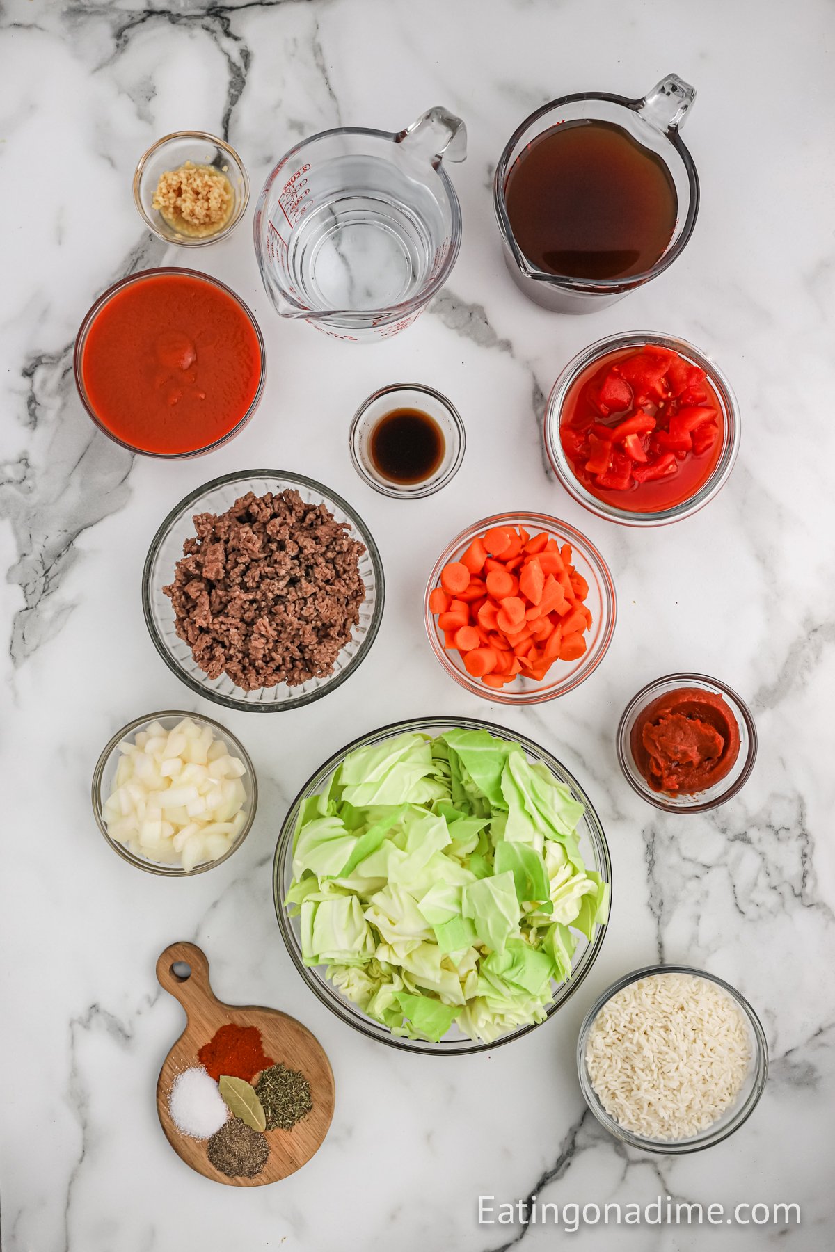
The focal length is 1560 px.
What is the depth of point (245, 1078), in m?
1.049
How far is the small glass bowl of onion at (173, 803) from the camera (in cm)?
103.1
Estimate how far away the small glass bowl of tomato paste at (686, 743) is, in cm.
103.8
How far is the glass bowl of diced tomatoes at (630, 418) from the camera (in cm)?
102.3
